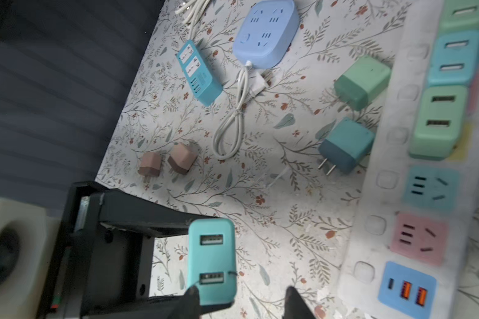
What offset, measured in the gripper's frame, separates the fingertips from the teal plug at pixel (345, 146)? Give it in cm. Answer: right: 11.7, then up: 1.6, then forward: 15.5
Can you confirm the teal adapter at pixel (212, 247) lies to the right of the end effector? Answer: nope
the move, not forward, that aims the claw at the green adapter at pixel (444, 103)? Give it in cm. Answer: right: 14.8, then up: 6.7
How far does the white power strip at pixel (368, 256) sit to either side of the jaws? Give it in cm. Answer: right: 11.8
How far forward must the end effector still travel before its fingertips come level with the teal adapter at pixel (212, 247)? Give it in cm. Digits only. Answer: 2.2
What is the depth gap between the gripper fingertips and the green adapter at pixel (444, 103), along the approach direction only? Give it in cm. Digits only. Answer: 9.3
